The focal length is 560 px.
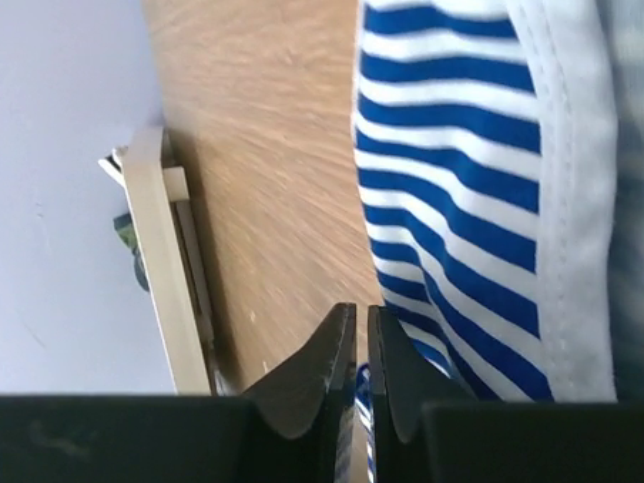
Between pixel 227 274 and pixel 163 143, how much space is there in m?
0.202

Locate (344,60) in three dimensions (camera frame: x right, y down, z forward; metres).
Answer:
(0.007, -0.057, 0.177)

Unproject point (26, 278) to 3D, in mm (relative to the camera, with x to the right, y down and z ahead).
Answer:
(-380, 48, 749)

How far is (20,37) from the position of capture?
2.203 feet

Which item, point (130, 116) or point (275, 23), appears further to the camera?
point (130, 116)

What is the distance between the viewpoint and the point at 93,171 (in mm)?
740

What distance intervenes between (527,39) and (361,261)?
125 mm

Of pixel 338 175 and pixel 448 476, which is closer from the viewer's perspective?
pixel 448 476

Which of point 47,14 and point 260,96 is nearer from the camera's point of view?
point 260,96

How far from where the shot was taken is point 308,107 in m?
0.218

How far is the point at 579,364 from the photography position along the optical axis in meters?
0.083

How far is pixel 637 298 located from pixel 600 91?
3.3cm

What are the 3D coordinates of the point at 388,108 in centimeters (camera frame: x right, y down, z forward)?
(1.4, -2.9, 12.0)

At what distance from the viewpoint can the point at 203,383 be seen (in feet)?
1.852

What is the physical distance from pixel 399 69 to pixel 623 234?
55mm

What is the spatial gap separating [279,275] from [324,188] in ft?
0.379

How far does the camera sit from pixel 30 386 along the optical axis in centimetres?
78.9

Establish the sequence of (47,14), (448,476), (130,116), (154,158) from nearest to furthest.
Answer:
(448,476)
(154,158)
(47,14)
(130,116)

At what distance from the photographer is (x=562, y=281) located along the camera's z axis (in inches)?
3.30

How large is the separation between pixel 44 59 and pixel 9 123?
8.7 cm

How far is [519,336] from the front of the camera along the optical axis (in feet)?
0.318

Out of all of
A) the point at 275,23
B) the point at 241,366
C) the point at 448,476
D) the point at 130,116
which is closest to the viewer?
the point at 448,476

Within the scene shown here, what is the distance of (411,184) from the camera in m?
0.125
